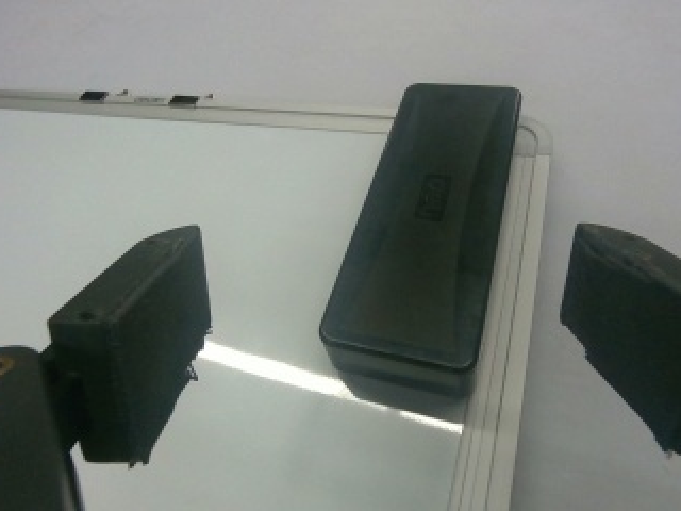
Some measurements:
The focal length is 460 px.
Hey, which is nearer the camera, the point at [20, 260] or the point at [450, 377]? The point at [450, 377].
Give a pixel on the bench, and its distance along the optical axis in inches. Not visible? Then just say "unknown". unknown
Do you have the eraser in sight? Yep.
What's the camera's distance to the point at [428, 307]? 5.8 inches.
